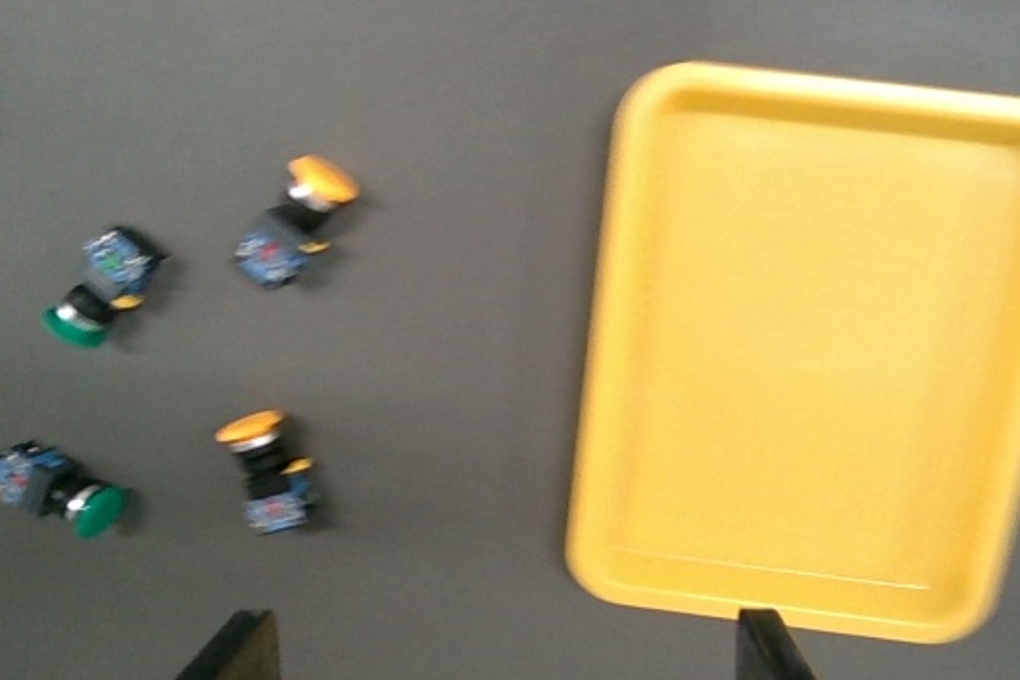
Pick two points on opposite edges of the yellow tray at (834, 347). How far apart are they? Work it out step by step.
Real size ~ 33.4 cm
Edges: (803, 628), (867, 81)
Size in the image = sqrt((867 - 803)**2 + (628 - 81)**2) = 551 px
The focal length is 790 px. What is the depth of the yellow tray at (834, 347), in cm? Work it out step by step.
Distance from the camera = focal length * real size / size in the image = 790 * 33.4 / 551 = 47.9 cm
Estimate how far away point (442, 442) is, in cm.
52.7
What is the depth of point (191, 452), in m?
0.545
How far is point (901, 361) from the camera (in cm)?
48.6
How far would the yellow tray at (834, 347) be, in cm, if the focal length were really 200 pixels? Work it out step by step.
Distance from the camera = focal length * real size / size in the image = 200 * 33.4 / 551 = 12.1 cm
